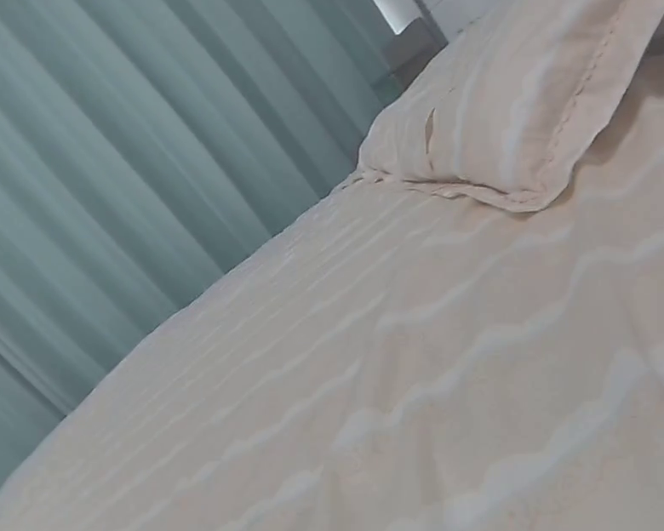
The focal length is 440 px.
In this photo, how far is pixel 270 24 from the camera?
1.420m

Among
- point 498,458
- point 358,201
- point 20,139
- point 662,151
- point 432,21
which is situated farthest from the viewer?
point 20,139

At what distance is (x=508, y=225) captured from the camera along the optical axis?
0.329 meters

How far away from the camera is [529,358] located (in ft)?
0.612

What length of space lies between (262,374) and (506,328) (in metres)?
0.234

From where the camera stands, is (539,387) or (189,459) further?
(189,459)

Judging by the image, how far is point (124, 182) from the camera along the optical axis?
142.0 centimetres

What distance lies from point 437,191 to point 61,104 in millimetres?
1369

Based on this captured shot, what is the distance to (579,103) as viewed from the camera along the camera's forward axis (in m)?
0.361

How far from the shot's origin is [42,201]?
1388 mm

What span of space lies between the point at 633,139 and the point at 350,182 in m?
0.735

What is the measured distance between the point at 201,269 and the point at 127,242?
0.879 ft

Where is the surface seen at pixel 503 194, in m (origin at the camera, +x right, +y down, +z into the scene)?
(0.146, -0.067, 0.380)

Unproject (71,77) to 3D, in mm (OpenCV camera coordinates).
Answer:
(-818, -649, 1332)

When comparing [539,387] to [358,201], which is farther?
[358,201]

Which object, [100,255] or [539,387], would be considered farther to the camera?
[100,255]

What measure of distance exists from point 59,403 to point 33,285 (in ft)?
1.536

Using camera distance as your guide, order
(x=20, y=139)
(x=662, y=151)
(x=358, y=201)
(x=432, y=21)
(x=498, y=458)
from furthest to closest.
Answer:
(x=20, y=139) > (x=432, y=21) > (x=358, y=201) > (x=662, y=151) > (x=498, y=458)

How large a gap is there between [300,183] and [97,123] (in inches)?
26.93

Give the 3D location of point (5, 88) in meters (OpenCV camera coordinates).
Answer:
(-1.053, -0.656, 1.300)

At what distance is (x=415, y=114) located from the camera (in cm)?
61.9

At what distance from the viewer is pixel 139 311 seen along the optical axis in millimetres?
1494

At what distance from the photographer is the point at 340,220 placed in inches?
28.62
